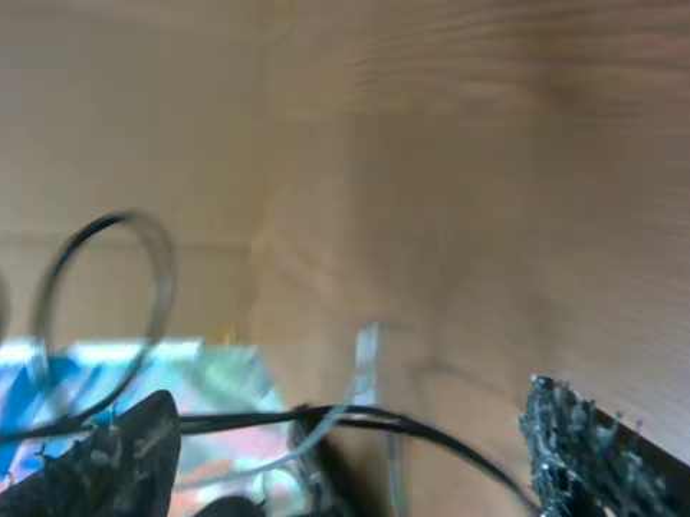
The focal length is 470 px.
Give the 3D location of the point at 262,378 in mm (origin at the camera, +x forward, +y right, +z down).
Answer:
(1021, -182, 263)

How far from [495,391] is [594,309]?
0.092m

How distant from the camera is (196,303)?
0.918 metres

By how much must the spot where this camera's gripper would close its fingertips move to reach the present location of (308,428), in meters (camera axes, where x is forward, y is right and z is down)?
(0.488, -0.045, 0.179)

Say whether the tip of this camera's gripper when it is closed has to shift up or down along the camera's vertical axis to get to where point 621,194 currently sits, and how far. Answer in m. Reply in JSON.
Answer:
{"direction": "up", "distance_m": 0.065}

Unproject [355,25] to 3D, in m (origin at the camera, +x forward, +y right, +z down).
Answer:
(0.508, 0.012, -0.256)

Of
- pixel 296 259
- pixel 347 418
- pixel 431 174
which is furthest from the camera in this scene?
pixel 296 259

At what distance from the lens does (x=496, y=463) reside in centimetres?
29.8

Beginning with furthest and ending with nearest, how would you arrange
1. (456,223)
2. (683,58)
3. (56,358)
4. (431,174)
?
(56,358)
(431,174)
(456,223)
(683,58)

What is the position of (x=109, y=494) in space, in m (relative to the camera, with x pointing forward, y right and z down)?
(0.065, -0.033, 0.034)

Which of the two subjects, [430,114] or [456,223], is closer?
[456,223]

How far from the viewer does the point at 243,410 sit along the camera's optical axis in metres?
1.024

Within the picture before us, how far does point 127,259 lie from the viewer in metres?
0.846

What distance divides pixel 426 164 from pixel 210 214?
1.958 ft

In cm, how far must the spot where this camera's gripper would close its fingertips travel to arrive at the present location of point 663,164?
19.6

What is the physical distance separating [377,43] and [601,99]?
27.9 centimetres

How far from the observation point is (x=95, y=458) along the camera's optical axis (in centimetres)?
6.4

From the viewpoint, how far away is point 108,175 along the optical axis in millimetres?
796

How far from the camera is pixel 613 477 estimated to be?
0.064m

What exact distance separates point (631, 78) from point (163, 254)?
2.651 ft

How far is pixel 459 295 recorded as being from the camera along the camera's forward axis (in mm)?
336

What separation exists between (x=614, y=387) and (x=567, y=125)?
0.451ft

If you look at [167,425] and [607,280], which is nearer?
[167,425]

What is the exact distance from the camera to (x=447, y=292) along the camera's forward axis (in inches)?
13.65

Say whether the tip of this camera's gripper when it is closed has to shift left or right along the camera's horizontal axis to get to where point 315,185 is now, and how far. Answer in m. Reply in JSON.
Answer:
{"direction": "left", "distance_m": 0.038}

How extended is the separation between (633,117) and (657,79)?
0.70 inches

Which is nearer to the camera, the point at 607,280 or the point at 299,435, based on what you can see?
the point at 607,280
